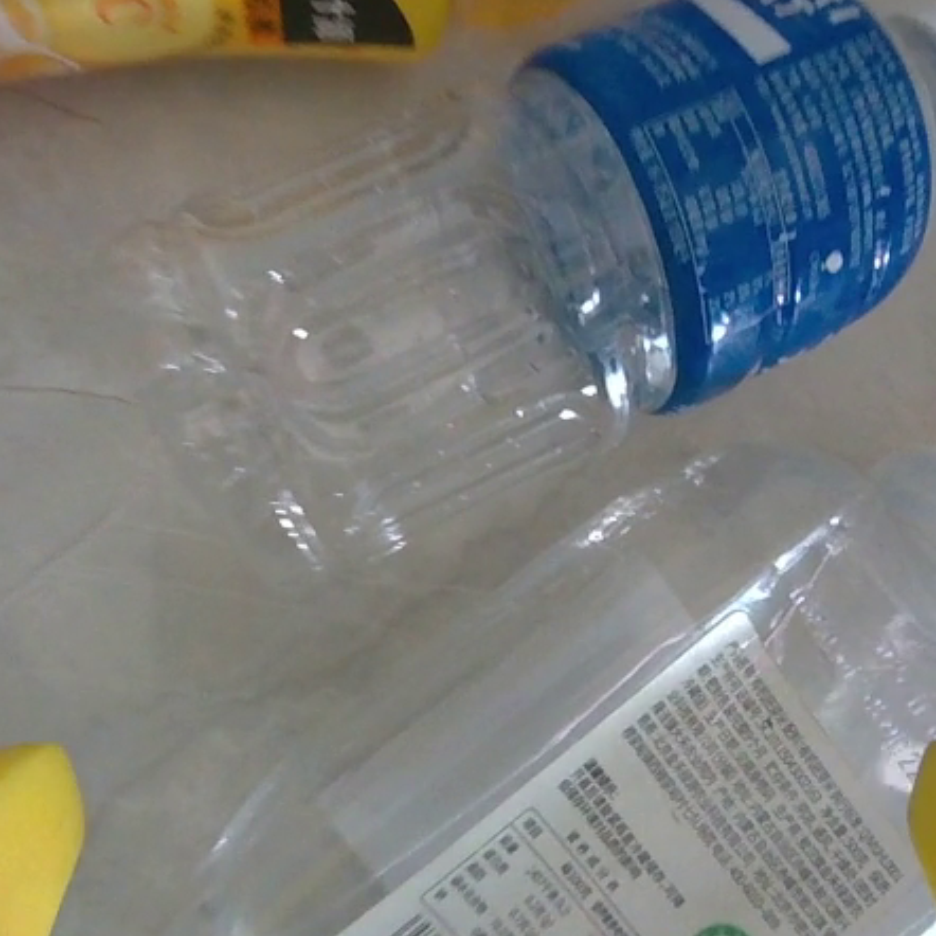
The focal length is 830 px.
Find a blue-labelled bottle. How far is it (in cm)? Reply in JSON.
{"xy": [418, 327], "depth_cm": 11.4}
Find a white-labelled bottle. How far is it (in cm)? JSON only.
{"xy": [661, 746], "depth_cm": 13.1}
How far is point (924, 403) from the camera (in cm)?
19.1
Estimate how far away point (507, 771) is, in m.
0.13
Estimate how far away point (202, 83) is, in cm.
16.1
